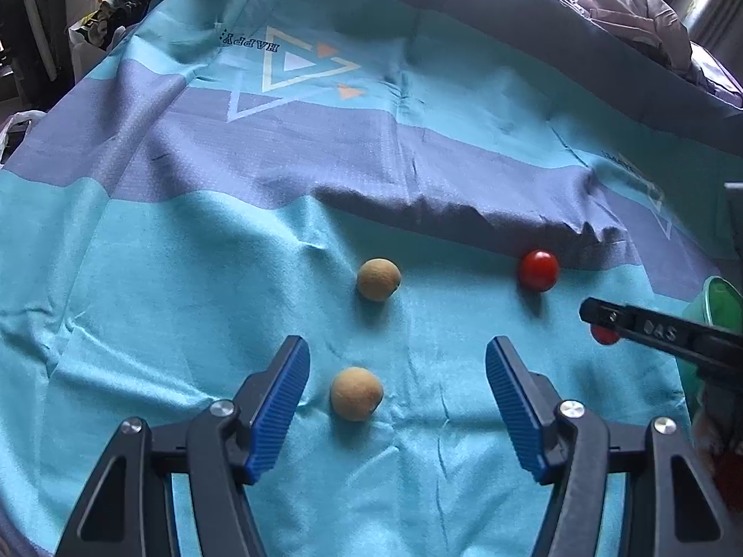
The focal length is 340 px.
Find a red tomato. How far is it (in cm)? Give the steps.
Location: (539, 268)
Opposite edges: (532, 290), (545, 251)
Size in the image = √((545 - 532)² + (290 - 251)²) = 41 px
True size ≈ 3.1 cm
Depth = focal length × true size / size in the image = 340 × 3.1 / 41 = 25.7 cm
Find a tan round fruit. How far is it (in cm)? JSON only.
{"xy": [356, 392], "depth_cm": 15.0}
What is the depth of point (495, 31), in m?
0.428
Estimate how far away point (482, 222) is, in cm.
24.0
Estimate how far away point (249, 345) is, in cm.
14.7
